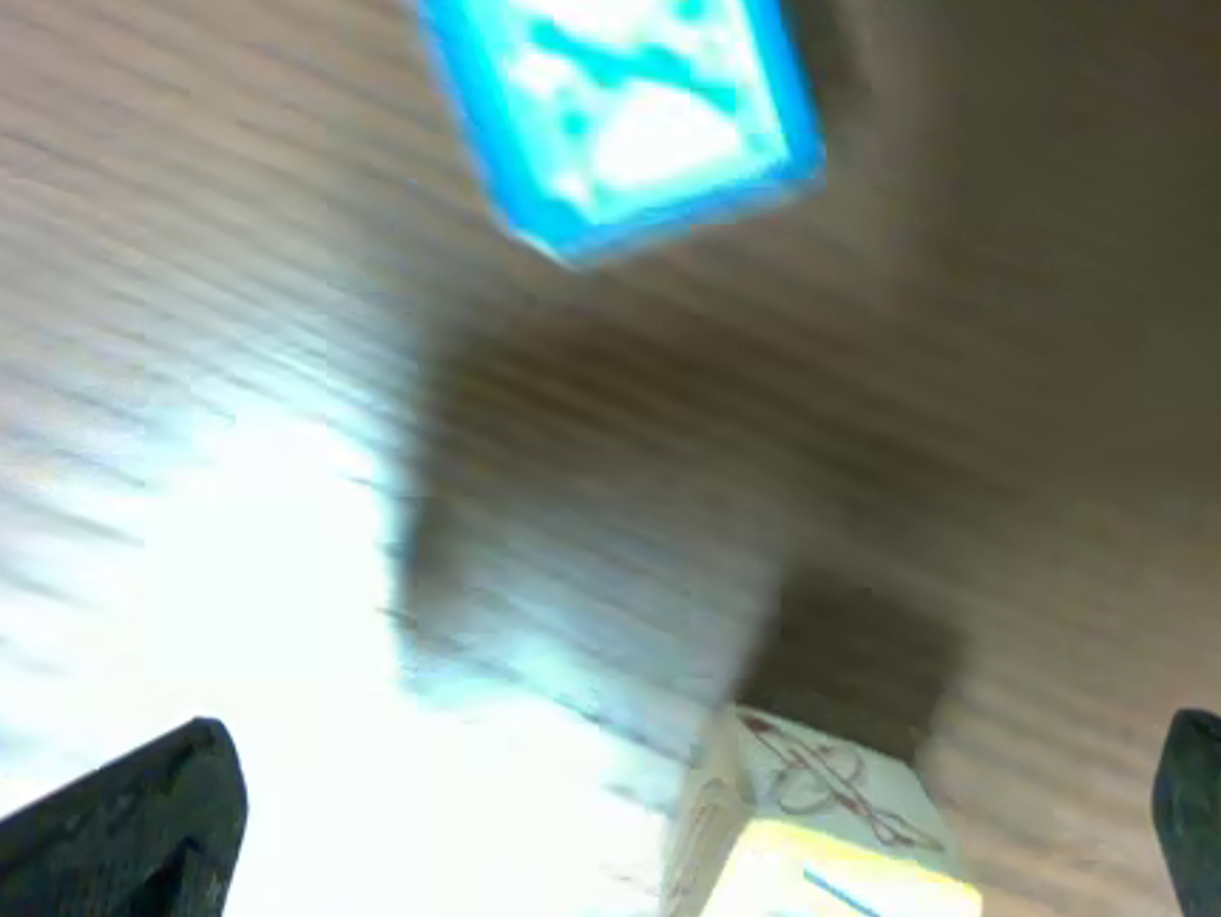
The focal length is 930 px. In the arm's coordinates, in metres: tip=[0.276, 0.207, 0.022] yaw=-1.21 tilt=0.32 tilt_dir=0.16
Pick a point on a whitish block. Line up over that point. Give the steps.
Whitish block: at (819, 838)
Where the gripper would land: (665, 682)
Offset right in the image ≈ 0.016 m
Offset up in the image ≈ -0.008 m
Image right, in the arm's axes = (cos(yaw), sin(yaw)) = (cos(-1.21), sin(-1.21)) = (0.353, -0.936)
Image up, in the arm's axes = (-sin(yaw), cos(yaw)) = (0.936, 0.353)
Move = offset right × image right + offset up × image up = 0.016 × (0.353, -0.936) + (-0.008) × (0.936, 0.353) = (-0.002, -0.018) m
Target = tip + move = (0.276, 0.207) + (-0.002, -0.018) = (0.274, 0.189) m
Distance to move = √((-0.002)² + (-0.018)²) = 0.018 m
Lined up before the move (within 0.02 m)? 0.018 < 0.02, so yes
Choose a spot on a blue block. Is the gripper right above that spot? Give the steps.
Blue block: at (620, 95)
Where the gripper would land: (665, 682)
Offset right in the image ≈ -0.006 m
Offset up in the image ≈ 0.070 m
Image right, in the arm's axes = (cos(yaw), sin(yaw)) = (cos(-1.21), sin(-1.21)) = (0.353, -0.936)
Image up, in the arm's axes = (-sin(yaw), cos(yaw)) = (0.936, 0.353)
Move = offset right × image right + offset up × image up = -0.006 × (0.353, -0.936) + 0.070 × (0.936, 0.353) = (0.063, 0.030) m
Target = tip + move = (0.276, 0.207) + (0.063, 0.030) = (0.339, 0.237) m
Distance to move = √(0.063² + 0.030²) = 0.070 m
Lined up (within 0.02 m)? 0.070 ≥ 0.02, so no
